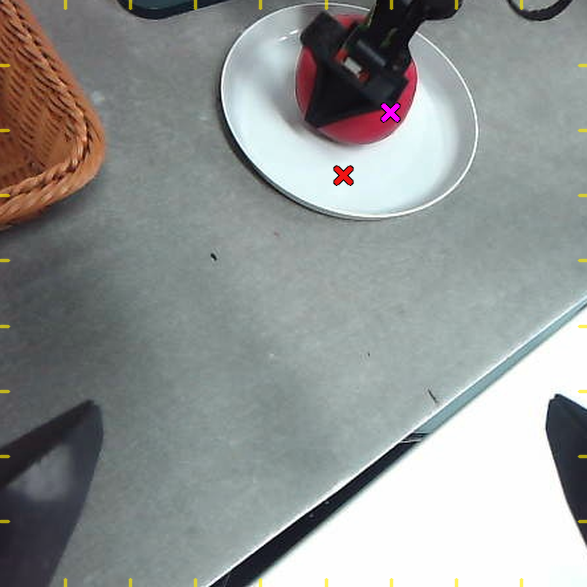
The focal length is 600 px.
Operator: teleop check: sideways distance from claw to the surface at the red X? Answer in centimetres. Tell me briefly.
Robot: Approximately 1.1 centimeters right.
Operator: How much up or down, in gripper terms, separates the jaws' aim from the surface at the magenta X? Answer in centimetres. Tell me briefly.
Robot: The surface at the magenta X is 3.0 centimeters up.
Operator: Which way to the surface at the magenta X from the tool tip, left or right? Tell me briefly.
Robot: Going by the photo, right.
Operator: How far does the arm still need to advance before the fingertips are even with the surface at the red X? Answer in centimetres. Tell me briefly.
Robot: That'd be 30.4 centimeters.
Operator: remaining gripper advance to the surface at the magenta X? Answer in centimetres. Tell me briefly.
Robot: Approx. 29.4 centimeters.
